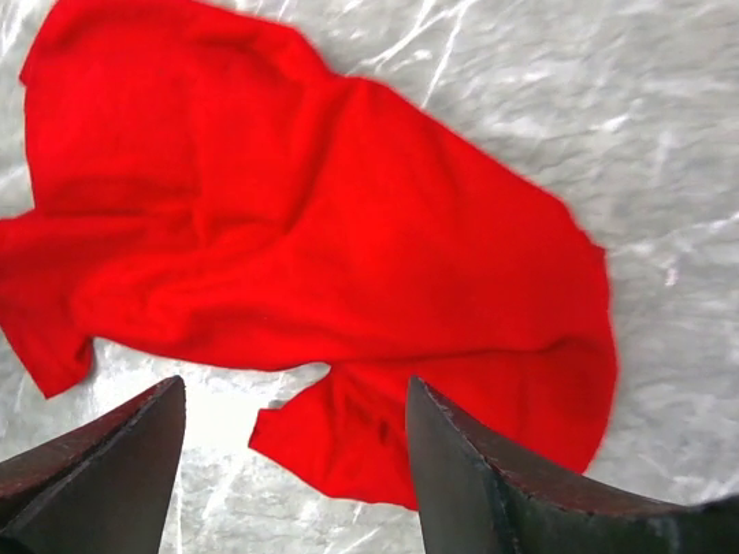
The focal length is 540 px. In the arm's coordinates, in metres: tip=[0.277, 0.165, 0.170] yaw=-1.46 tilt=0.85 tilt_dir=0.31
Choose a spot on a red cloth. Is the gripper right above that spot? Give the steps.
Red cloth: at (248, 205)
Going straight down, the gripper lands at: (354, 353)
Error right in the picture ≈ -0.060 m
Error up in the picture ≈ 0.076 m
Picture right, in the arm's axes = (cos(yaw), sin(yaw)) = (cos(-1.46), sin(-1.46)) = (0.111, -0.994)
Picture up, in the arm's axes = (-sin(yaw), cos(yaw)) = (0.994, 0.111)
Move = error right × picture right + error up × picture up = -0.060 × (0.111, -0.994) + 0.076 × (0.994, 0.111) = (0.069, 0.068) m
Target = tip + move = (0.277, 0.165) + (0.069, 0.068) = (0.346, 0.233) m
Distance to move = √(0.069² + 0.068²) = 0.097 m
Lined up (within 0.02 m)? 0.097 ≥ 0.02, so no
